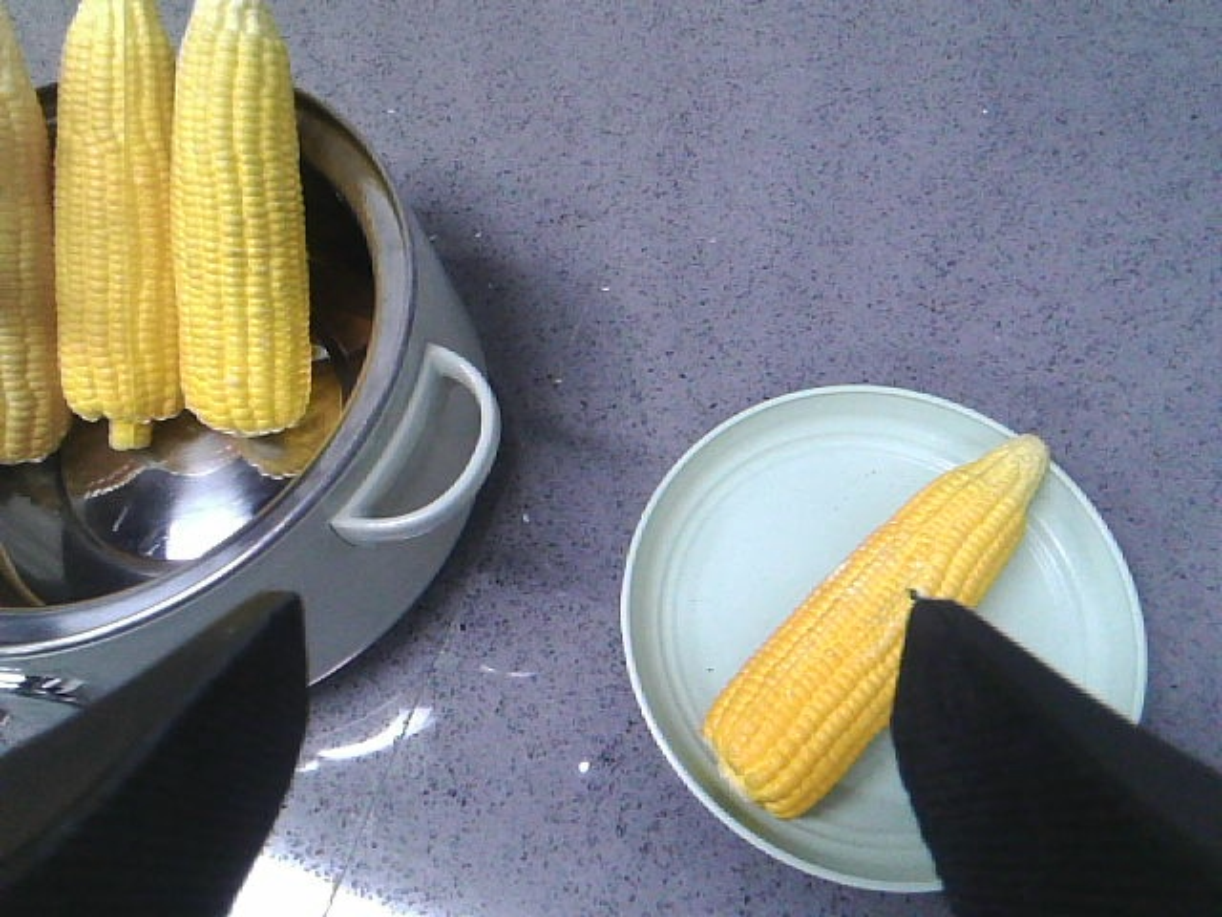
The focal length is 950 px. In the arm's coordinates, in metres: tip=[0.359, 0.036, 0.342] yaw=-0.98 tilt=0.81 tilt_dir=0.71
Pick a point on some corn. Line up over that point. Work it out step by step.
Corn: at (804, 707)
Where the gripper would land: (685, 804)
Error right in the picture ≈ 0.045 m
Error up in the picture ≈ 0.029 m
Picture right, in the arm's axes = (cos(yaw), sin(yaw)) = (cos(-0.98), sin(-0.98)) = (0.557, -0.830)
Picture up, in the arm's axes = (-sin(yaw), cos(yaw)) = (0.830, 0.557)
Move = error right · picture right + error up · picture up = 0.045 · (0.557, -0.830) + 0.029 · (0.830, 0.557) = (0.049, -0.021) m
New position = tip + move = (0.359, 0.036) + (0.049, -0.021) = (0.408, 0.015) m
Distance to move = √(0.049² + (-0.021)²) = 0.053 m
Lined up already (within 0.02 m)? 0.053 ≥ 0.02, so no
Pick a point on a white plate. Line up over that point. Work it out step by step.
White plate: at (766, 505)
Where the gripper would land: (685, 804)
Error right in the picture ≈ 0.039 m
Error up in the picture ≈ 0.119 m
Picture right, in the arm's axes = (cos(yaw), sin(yaw)) = (cos(-0.98), sin(-0.98)) = (0.557, -0.830)
Picture up, in the arm's axes = (-sin(yaw), cos(yaw)) = (0.830, 0.557)
Move = error right · picture right + error up · picture up = 0.039 · (0.557, -0.830) + 0.119 · (0.830, 0.557) = (0.120, 0.034) m
New position = tip + move = (0.359, 0.036) + (0.120, 0.034) = (0.479, 0.070) m
Distance to move = √(0.120² + 0.034²) = 0.125 m
Lined up already (within 0.02 m)? 0.125 ≥ 0.02, so no
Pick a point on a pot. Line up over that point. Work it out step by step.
Pot: at (134, 549)
Where the gripper would land: (685, 804)
Error right in the picture ≈ -0.229 m
Error up in the picture ≈ 0.100 m
Picture right, in the arm's axes = (cos(yaw), sin(yaw)) = (cos(-0.98), sin(-0.98)) = (0.557, -0.830)
Picture up, in the arm's axes = (-sin(yaw), cos(yaw)) = (0.830, 0.557)
Move = error right · picture right + error up · picture up = -0.229 · (0.557, -0.830) + 0.100 · (0.830, 0.557) = (-0.045, 0.246) m
New position = tip + move = (0.359, 0.036) + (-0.045, 0.246) = (0.314, 0.282) m
Distance to move = √((-0.045)² + 0.246²) = 0.250 m
Lined up already (within 0.02 m)? 0.250 ≥ 0.02, so no
